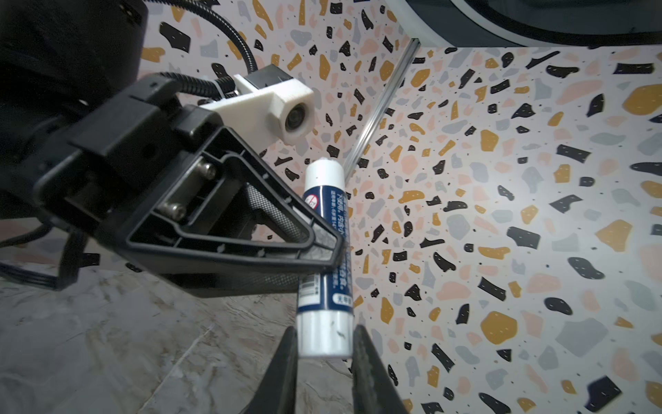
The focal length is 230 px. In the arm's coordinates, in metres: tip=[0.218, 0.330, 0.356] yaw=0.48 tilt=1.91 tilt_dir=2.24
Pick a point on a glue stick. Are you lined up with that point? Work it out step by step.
Glue stick: pixel (324, 315)
Going straight down, the gripper lands at: (323, 337)
Gap right in the picture ≈ -0.004 m
Gap up in the picture ≈ -0.004 m
Picture right, in the arm's axes = (cos(yaw), sin(yaw)) = (cos(0.48), sin(0.48)) = (0.887, 0.462)
Picture up, in the arm's axes = (-sin(yaw), cos(yaw)) = (-0.462, 0.887)
Move = gap right * picture right + gap up * picture up = -0.004 * (0.887, 0.462) + (-0.004) * (-0.462, 0.887) = (-0.002, -0.005) m
Target = tip + move = (0.218, 0.330) + (-0.002, -0.005) = (0.216, 0.325) m
Distance to move = sqrt((-0.002)^2 + (-0.005)^2) = 0.005 m
Lined up (within 0.02 m)? 0.005 < 0.02, so yes
